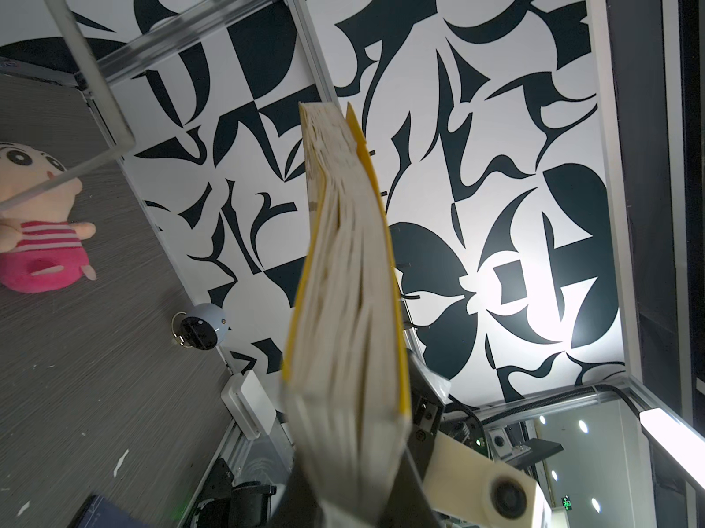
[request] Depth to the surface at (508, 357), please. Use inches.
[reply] 29.8 inches.
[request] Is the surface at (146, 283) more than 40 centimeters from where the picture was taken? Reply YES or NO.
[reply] YES.
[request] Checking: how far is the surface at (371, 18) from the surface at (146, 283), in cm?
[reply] 64.0 centimeters.
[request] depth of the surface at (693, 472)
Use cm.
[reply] 52.6 centimeters.
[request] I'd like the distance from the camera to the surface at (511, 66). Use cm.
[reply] 55.1 centimeters.
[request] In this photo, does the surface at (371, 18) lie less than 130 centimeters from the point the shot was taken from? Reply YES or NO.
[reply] YES.
